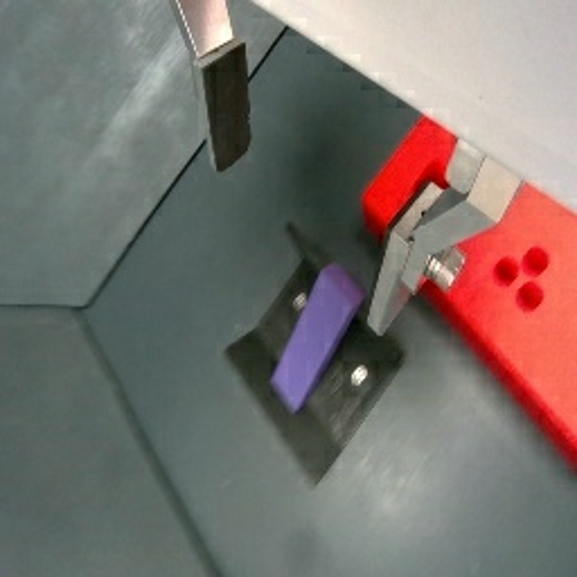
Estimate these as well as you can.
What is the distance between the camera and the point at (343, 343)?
12.8 inches.
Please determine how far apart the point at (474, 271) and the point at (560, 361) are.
2.8 inches.
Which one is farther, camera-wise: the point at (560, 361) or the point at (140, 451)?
The point at (140, 451).
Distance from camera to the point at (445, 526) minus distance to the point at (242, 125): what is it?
5.0 inches.
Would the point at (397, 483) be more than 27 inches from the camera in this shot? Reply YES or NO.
NO.
